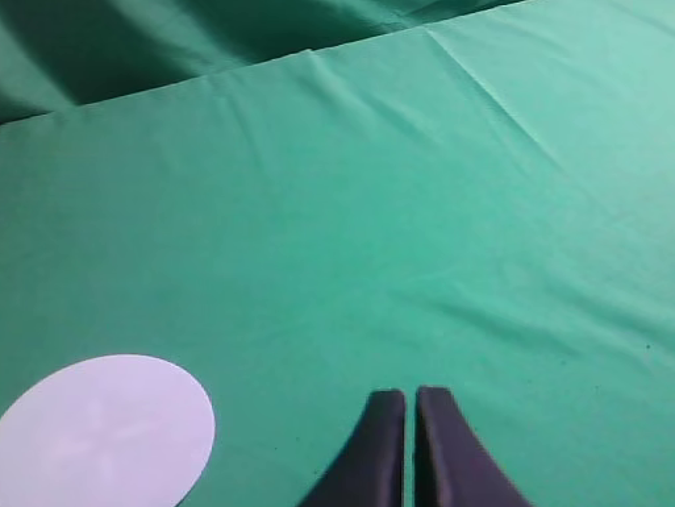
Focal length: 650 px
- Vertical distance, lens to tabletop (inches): 13
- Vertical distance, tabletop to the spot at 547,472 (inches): 0
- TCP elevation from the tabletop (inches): 8
